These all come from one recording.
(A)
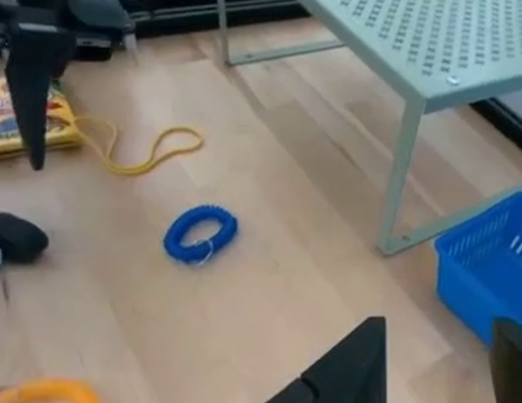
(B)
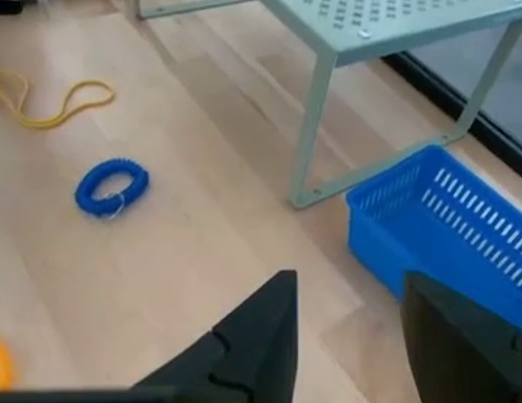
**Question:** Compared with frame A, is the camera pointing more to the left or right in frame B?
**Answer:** right

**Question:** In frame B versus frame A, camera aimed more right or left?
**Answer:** right

